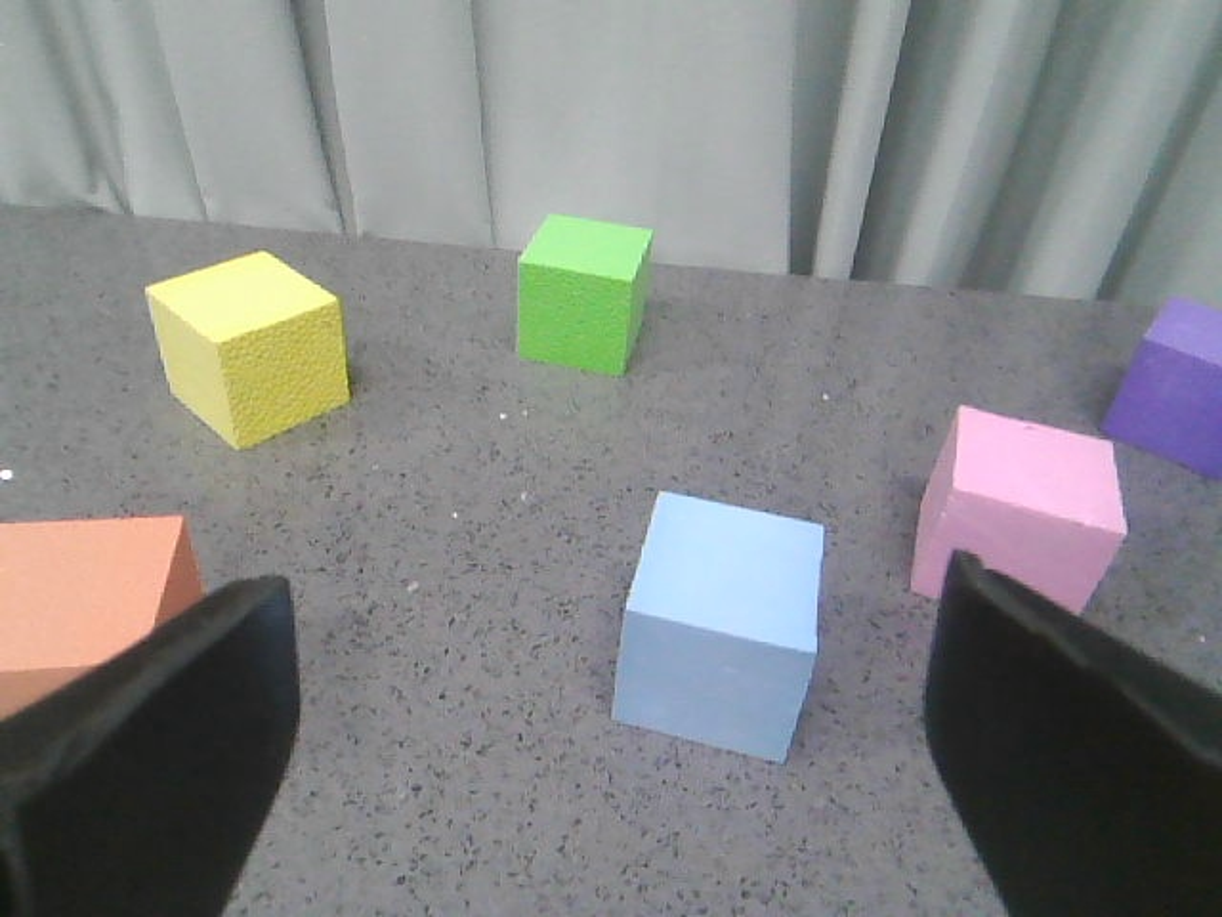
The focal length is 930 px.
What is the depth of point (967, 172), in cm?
59.2
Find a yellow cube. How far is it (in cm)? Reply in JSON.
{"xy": [249, 329], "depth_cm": 40.8}
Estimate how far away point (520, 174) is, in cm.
59.7
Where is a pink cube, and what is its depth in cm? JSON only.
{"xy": [1020, 495], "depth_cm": 35.9}
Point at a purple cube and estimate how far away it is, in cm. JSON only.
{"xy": [1165, 411], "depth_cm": 47.2}
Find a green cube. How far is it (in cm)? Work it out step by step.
Location: (583, 268)
Opposite edges: (568, 365), (593, 220)
Apparent size = √((593 − 568)² + (365 − 220)²) = 147 px
Real size ≈ 8.2 cm
Depth = focal length × real size / apparent size = 930 × 8.2 / 147 = 51.9 cm
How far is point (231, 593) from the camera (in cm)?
9.1
